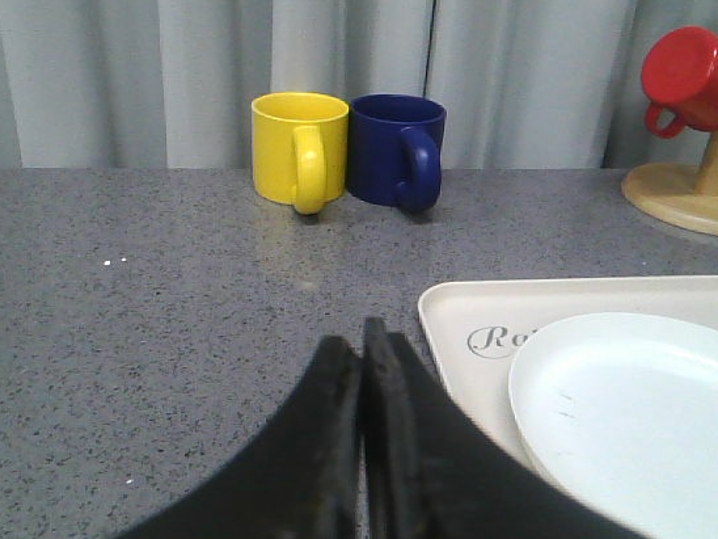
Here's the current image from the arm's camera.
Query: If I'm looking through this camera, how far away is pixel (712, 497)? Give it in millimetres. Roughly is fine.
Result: 316
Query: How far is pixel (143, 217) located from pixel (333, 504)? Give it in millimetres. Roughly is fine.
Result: 515
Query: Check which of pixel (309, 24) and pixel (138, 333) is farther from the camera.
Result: pixel (309, 24)
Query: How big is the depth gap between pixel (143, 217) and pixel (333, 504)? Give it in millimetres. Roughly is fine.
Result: 477
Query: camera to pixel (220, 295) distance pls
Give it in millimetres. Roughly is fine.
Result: 450
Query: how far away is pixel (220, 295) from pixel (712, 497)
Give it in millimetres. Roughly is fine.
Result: 311
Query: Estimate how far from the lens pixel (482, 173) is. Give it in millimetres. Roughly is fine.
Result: 668
